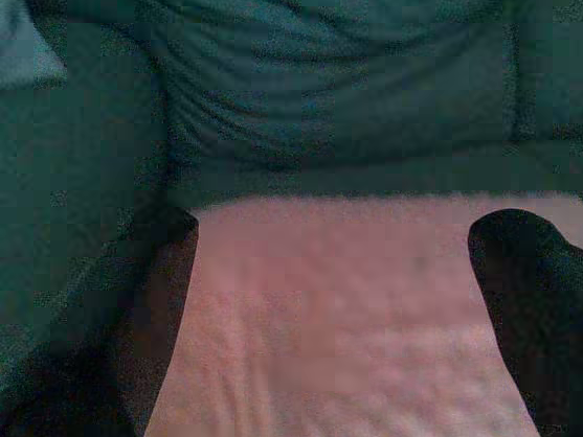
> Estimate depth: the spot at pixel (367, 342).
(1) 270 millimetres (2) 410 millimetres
1
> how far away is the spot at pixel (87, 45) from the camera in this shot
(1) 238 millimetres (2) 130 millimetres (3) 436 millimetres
3
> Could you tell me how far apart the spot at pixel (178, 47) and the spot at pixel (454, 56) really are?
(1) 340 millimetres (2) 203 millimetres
1
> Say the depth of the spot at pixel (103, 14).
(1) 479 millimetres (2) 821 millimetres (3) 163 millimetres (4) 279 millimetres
1
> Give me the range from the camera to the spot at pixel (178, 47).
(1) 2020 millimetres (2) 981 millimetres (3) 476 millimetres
3
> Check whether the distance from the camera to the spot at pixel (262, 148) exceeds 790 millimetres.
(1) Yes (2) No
2
